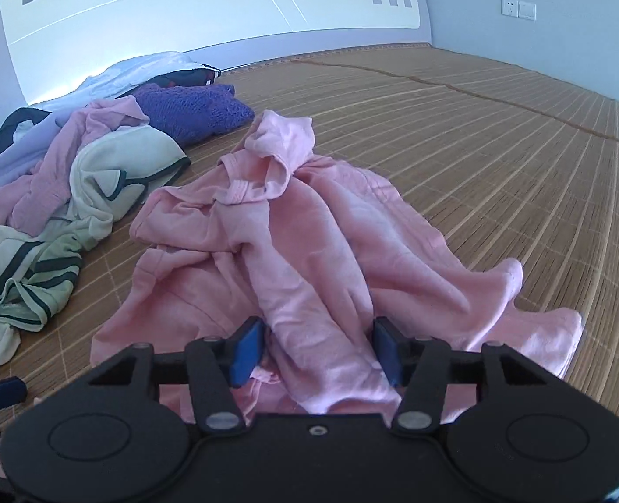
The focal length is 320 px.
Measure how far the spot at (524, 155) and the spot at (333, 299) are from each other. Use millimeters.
From the spot at (524, 155) to the spot at (333, 299) it is 325 mm.
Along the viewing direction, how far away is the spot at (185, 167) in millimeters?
In camera coordinates, the spot at (185, 167) has a depth of 336 mm.
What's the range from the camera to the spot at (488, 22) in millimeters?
From where the picture was taken, the spot at (488, 22) is about 1062 mm away.
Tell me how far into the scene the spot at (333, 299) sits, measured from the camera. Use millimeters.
The spot at (333, 299) lies at roughly 124 mm from the camera.
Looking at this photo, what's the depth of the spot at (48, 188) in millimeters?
Measured from the camera, the spot at (48, 188) is 211 mm away.
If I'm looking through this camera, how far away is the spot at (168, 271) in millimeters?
The spot at (168, 271) lies at roughly 149 mm from the camera.
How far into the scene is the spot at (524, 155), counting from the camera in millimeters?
The estimated depth of the spot at (524, 155) from the camera is 304 mm.
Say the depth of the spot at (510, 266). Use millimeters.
By my estimate, the spot at (510, 266) is 135 mm from the camera.
